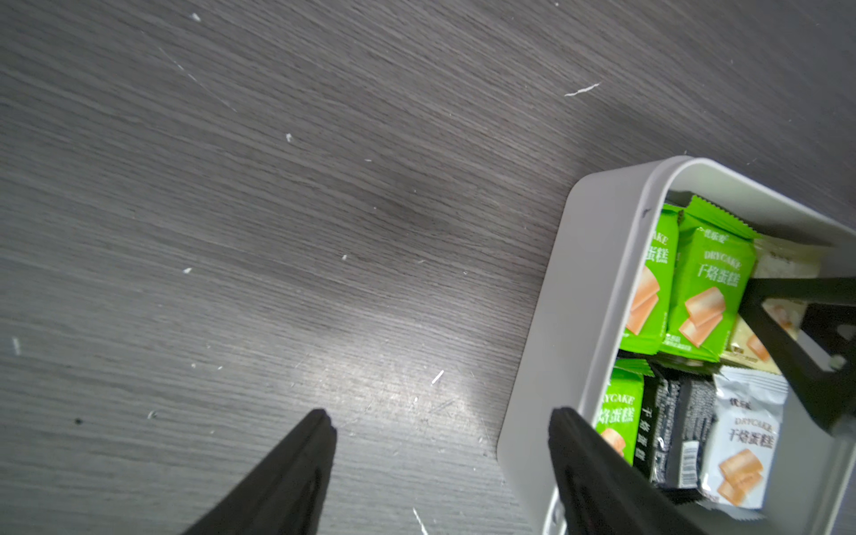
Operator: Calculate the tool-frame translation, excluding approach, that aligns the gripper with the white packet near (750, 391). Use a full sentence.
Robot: Move the gripper 19.5 cm to the right and 6.1 cm down.
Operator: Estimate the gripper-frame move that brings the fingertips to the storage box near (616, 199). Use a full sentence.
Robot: Go 8.6 cm to the right, 4.9 cm up and 7.4 cm forward.
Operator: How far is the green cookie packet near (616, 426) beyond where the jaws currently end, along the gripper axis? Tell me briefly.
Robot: 4.0 cm in the pointing direction.
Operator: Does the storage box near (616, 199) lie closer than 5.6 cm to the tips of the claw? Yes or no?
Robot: No
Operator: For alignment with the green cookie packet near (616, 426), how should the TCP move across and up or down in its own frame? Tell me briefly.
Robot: Shift 9.6 cm to the right and 5.4 cm down.
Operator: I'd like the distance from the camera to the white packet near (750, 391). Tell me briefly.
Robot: 18.2 cm or so.
